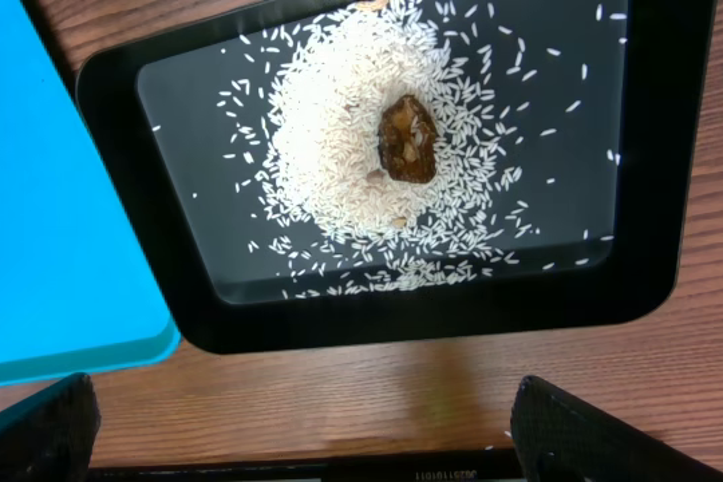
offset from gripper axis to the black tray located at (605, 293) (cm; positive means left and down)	(-16.9, 5.7)
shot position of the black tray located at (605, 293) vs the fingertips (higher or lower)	higher
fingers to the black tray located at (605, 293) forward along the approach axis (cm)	13.6
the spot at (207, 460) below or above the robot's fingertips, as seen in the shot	below
